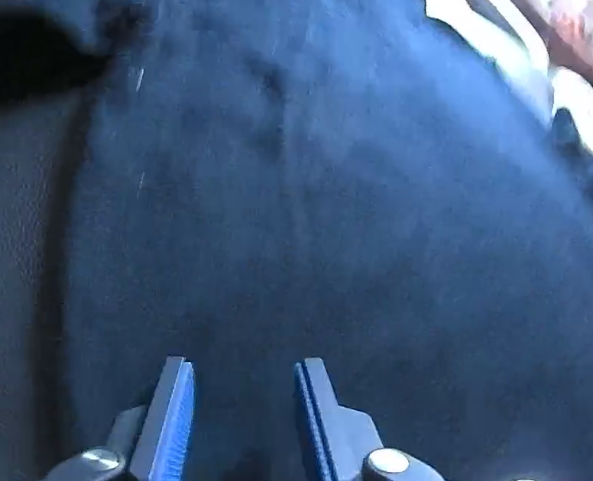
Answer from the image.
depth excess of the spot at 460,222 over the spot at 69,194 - 3.5 inches
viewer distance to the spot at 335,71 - 10.1 inches
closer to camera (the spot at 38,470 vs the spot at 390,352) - The spot at 38,470
